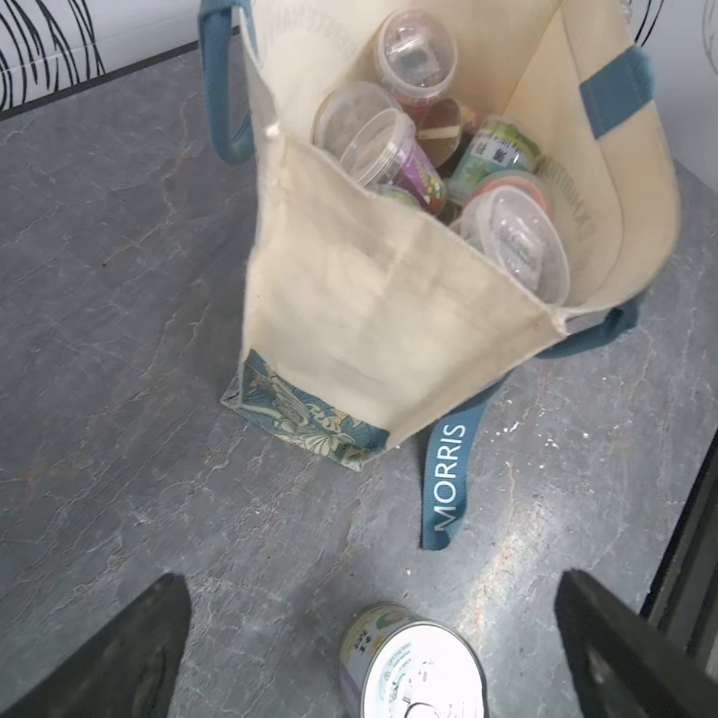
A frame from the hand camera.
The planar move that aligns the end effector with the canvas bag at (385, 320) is 0.2 inches to the right and 0.9 inches up.
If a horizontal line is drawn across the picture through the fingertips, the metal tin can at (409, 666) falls below it.
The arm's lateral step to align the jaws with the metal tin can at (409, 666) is 0.8 inches to the right.
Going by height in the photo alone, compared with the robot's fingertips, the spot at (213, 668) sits lower.
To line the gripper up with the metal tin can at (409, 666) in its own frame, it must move 6.2 inches down.
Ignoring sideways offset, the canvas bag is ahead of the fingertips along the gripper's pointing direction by 4.3 inches.
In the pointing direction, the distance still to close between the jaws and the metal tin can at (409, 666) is 2.6 inches.
